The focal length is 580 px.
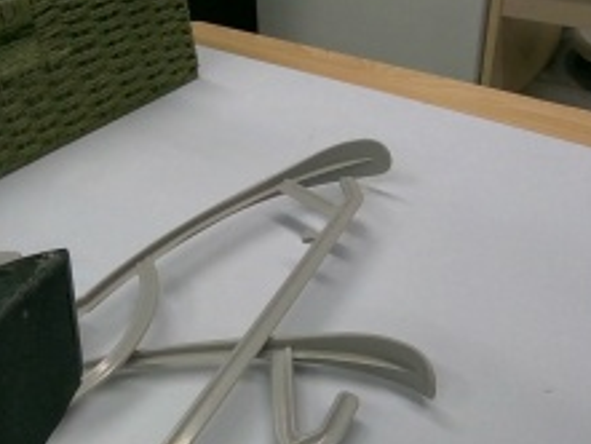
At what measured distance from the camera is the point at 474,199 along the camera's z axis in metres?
0.382

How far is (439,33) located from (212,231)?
52.45 inches

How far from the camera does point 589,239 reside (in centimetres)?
34.1

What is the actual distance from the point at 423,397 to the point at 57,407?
8.26 inches

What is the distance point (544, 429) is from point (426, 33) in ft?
4.775

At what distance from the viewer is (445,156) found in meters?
0.425

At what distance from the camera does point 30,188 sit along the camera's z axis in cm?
43.4

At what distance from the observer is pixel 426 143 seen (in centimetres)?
44.3

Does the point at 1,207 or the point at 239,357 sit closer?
the point at 239,357

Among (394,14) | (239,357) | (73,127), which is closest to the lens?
(239,357)

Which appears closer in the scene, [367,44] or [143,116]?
[143,116]

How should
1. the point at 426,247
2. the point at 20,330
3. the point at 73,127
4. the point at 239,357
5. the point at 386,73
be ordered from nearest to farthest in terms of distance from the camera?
1. the point at 20,330
2. the point at 239,357
3. the point at 426,247
4. the point at 73,127
5. the point at 386,73

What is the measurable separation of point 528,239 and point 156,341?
0.222 metres

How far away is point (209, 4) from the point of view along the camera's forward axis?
5.066ft

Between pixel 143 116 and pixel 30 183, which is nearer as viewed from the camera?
pixel 30 183

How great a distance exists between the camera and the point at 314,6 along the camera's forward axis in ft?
5.596

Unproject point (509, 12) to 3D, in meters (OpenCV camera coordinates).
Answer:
(0.523, -0.513, 1.431)

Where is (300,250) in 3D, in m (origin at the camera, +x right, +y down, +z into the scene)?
(0.003, 0.017, 0.355)

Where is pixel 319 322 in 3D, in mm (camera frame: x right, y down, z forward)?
(13, 53, 307)

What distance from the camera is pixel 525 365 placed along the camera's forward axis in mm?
274

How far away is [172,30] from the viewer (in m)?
0.526

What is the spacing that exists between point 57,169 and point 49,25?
4.28 inches

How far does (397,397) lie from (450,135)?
246 mm
